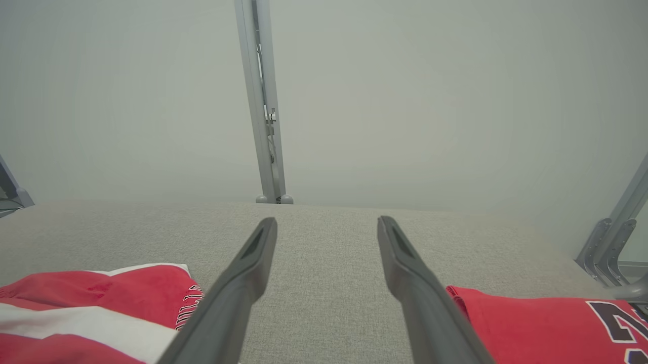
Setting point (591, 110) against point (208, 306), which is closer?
point (208, 306)

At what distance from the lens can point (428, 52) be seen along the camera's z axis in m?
0.557

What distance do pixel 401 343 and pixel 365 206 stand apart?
0.557 m

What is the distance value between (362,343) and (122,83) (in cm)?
86.0

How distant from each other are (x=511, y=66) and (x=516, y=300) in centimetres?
55.7

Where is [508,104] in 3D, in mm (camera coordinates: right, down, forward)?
(440, -232, 582)

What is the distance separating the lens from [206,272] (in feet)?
1.001

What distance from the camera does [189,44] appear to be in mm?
602

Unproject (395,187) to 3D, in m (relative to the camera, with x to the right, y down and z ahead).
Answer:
(0.209, -0.042, 0.726)

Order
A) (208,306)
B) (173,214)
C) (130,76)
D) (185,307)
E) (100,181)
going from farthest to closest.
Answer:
(100,181)
(130,76)
(173,214)
(185,307)
(208,306)

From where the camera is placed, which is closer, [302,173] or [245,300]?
[245,300]

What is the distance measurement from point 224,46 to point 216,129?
210 millimetres

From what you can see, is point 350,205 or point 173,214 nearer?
point 173,214

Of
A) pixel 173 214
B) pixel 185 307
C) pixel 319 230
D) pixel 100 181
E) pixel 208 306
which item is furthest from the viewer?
pixel 100 181

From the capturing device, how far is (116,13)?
583 millimetres

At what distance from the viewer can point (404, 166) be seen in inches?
27.23

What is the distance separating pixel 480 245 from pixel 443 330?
1.213 ft

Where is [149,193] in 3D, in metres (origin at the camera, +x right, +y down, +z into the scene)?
(-0.589, -0.029, 0.834)

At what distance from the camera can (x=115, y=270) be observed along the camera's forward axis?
309mm

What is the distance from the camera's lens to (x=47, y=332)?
178 millimetres

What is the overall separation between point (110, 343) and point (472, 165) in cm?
76.3

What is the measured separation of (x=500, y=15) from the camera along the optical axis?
0.503 meters

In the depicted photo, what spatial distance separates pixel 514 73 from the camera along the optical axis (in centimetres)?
55.0
